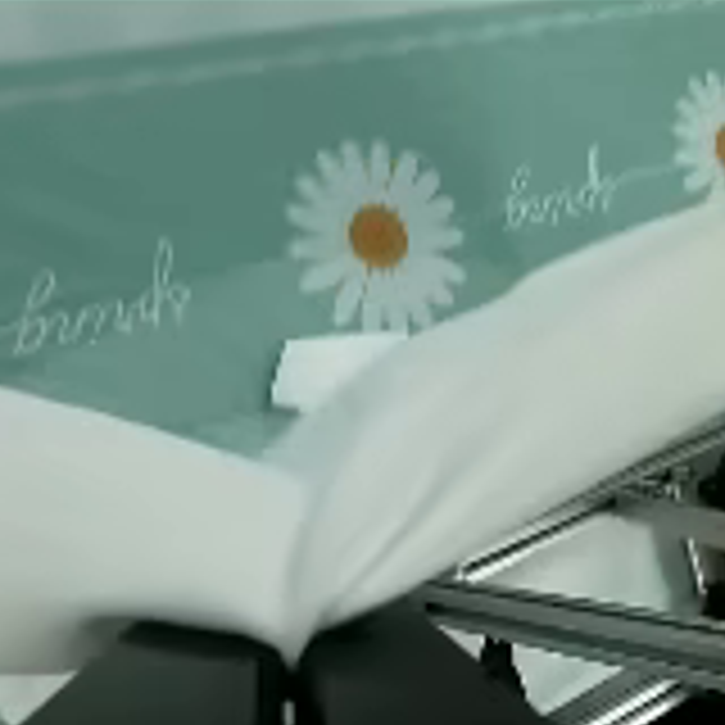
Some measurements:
> quick q: the spot at column 387, row 174 under 0.3 metres from the cam?
no
> Find the distance between the spot at column 691, row 468 and the camera.
Its depth is about 0.705 metres.
> From this vantage point, how far off is the spot at column 609, row 672?
It's 0.667 metres away.
> how far away is the spot at column 609, row 672 from the spot at column 691, row 468
Roughly 0.140 metres.
> The spot at column 219, row 441 or the spot at column 709, row 61, which one's closer?
That's the spot at column 219, row 441.
> need distance the spot at column 609, row 681 to the spot at column 387, row 174
My estimate is 0.333 metres.
> What's the distance from my viewpoint to the spot at column 450, row 56?
I'd estimate 0.666 metres.
